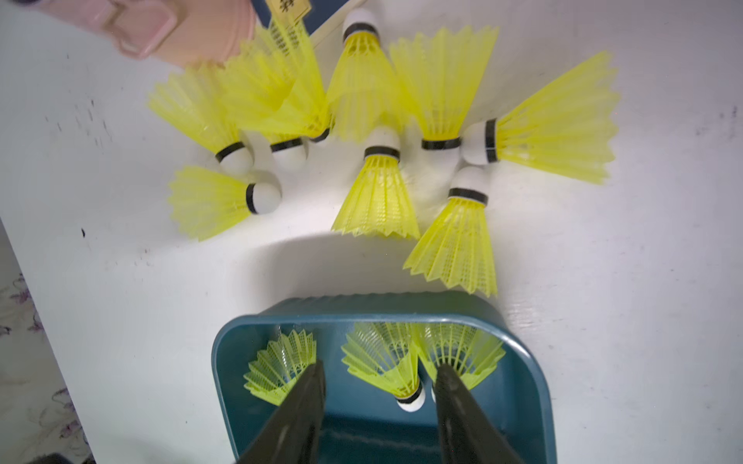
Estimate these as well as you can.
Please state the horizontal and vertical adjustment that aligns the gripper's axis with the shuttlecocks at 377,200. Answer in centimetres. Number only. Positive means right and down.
(0.3, -2.7)
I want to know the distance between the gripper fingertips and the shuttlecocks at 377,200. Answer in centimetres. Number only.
10.5
